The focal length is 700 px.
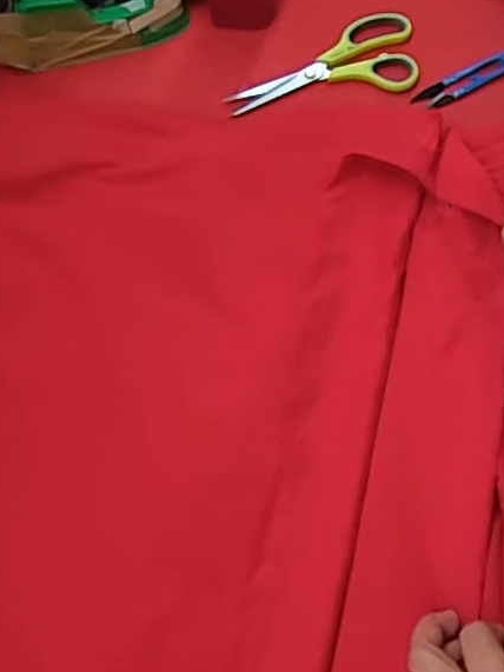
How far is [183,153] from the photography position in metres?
0.57

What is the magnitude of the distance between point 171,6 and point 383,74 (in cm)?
20.7

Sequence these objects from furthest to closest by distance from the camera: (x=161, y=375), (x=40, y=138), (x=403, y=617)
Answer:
(x=40, y=138)
(x=161, y=375)
(x=403, y=617)

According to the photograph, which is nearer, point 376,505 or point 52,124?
point 376,505

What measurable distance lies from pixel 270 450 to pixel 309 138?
247 millimetres

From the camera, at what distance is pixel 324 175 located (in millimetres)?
551

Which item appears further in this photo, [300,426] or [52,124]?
[52,124]

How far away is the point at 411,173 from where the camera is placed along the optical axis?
1.733ft

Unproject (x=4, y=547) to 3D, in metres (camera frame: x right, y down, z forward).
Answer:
(-0.169, 0.142, 0.513)

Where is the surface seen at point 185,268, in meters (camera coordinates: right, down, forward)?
(-0.053, -0.056, 0.564)

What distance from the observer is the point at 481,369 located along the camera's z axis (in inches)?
19.95

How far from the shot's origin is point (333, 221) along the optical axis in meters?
0.55

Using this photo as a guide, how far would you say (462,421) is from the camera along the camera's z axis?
19.89 inches

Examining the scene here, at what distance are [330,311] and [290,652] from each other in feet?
0.76

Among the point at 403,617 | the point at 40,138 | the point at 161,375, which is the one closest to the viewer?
the point at 403,617

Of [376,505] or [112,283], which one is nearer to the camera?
[376,505]

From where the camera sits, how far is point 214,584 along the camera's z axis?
1.653ft

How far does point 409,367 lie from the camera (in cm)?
51.5

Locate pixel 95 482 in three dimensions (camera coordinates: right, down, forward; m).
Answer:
(-0.111, 0.103, 0.526)

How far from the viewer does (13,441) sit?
1.756 feet

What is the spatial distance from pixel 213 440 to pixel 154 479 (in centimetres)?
4.9

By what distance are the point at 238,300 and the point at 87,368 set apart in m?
0.13

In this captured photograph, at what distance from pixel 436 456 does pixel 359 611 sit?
11.4 cm
